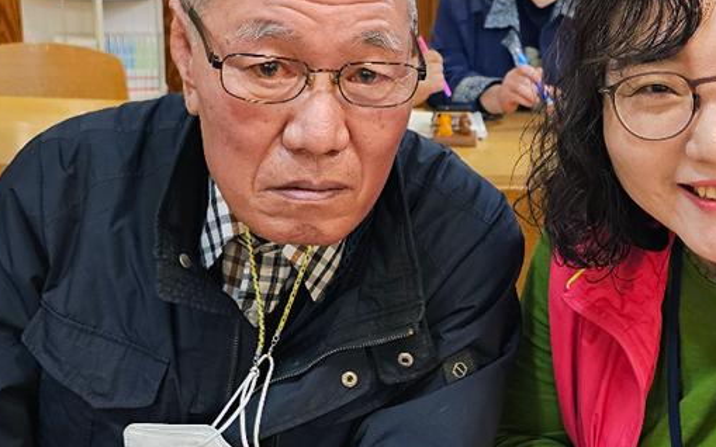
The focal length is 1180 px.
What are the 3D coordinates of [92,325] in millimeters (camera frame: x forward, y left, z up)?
(1240, 272, -106)

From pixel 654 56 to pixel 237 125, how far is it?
0.42 metres

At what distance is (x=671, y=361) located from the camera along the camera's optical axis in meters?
1.15

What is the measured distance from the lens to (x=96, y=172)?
4.27 ft

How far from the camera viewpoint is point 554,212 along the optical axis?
3.90 feet

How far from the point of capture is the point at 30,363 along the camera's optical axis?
127 cm

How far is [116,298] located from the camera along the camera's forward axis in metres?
1.25

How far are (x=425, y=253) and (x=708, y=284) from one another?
0.97ft

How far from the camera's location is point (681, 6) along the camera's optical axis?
0.96 metres

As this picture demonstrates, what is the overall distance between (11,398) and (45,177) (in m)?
0.24

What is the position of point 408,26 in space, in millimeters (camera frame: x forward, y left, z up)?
(1176, -51, 194)

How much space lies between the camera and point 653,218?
1.14 meters

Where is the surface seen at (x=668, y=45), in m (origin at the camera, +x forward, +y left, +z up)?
(0.96, -0.25, 0.15)

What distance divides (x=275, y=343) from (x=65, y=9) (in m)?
4.16

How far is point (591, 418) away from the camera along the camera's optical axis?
121cm

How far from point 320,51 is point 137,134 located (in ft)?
0.98

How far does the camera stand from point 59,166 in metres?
1.31

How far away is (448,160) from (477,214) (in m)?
0.08
